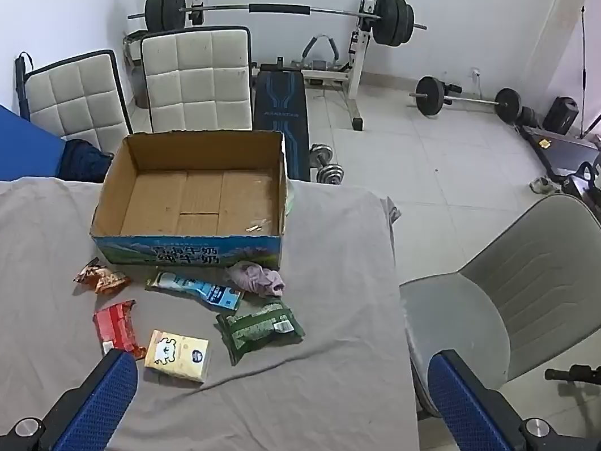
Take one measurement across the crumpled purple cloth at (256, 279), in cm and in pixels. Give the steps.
Actual size ≈ 10.0 cm
Opposite edges: (227, 269), (283, 288)
Size in pixels = √((283 - 227)² + (288 - 269)²) = 59 px
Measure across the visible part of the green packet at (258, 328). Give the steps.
Actual size ≈ 11.9 cm
Opposite edges: (222, 341), (293, 316)
Size in pixels = √((293 - 222)² + (341 - 316)²) = 75 px
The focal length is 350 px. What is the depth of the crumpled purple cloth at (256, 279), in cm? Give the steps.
Depth = focal length · actual size / size in pixels = 350 · 10.0 / 59 = 59.3 cm
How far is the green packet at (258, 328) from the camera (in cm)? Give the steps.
Depth = focal length · actual size / size in pixels = 350 · 11.9 / 75 = 55.5 cm
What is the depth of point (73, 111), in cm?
100.6
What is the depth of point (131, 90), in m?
1.950
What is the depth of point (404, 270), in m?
1.427
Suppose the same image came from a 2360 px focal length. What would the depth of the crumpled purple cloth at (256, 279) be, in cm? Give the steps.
Depth = focal length · actual size / size in pixels = 2360 · 10.0 / 59 = 400.0 cm
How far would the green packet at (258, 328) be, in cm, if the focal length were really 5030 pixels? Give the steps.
Depth = focal length · actual size / size in pixels = 5030 · 11.9 / 75 = 798.1 cm
